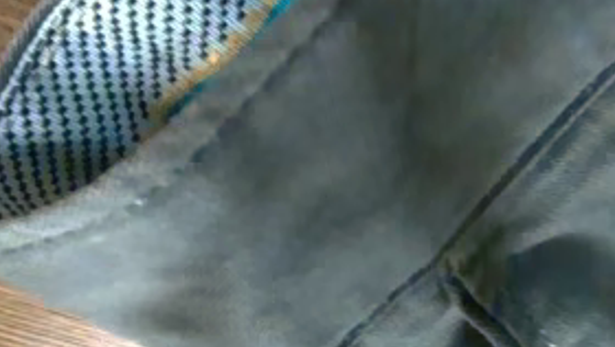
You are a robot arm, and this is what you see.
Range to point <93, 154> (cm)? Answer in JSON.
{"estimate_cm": 9.1}

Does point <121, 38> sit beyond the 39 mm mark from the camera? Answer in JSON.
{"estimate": true}

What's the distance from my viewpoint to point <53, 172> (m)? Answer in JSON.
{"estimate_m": 0.090}

